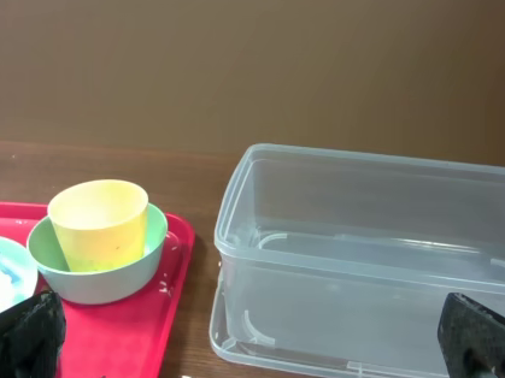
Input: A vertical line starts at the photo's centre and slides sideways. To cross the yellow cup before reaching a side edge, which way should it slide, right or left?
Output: left
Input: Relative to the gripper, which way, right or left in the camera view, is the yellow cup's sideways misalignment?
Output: left
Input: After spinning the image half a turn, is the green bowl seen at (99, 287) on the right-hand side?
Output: yes
